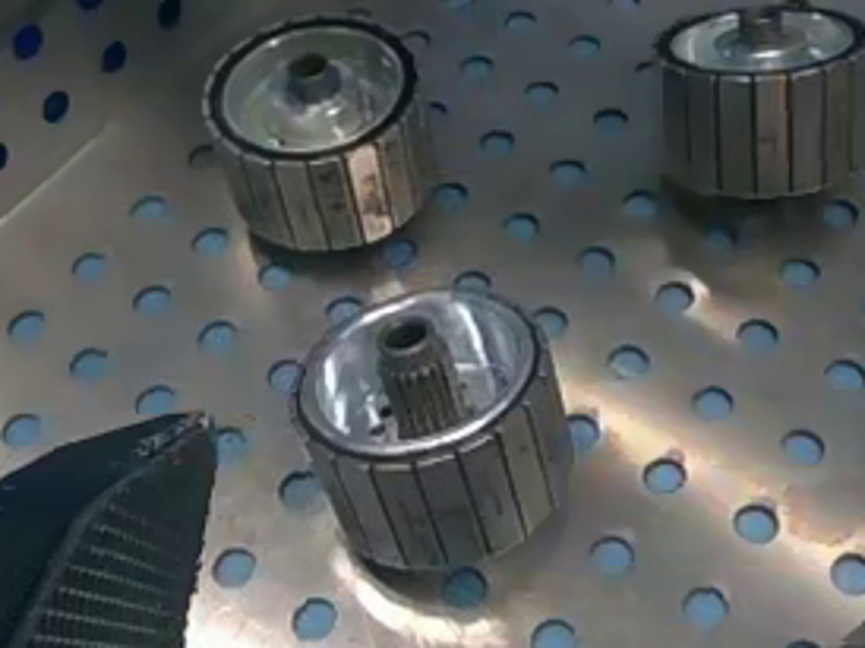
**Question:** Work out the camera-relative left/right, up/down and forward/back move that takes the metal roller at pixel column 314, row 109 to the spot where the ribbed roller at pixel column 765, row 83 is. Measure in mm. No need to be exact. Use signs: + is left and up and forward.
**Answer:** (-82, 3, -11)

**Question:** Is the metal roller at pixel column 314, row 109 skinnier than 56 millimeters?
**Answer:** Yep.

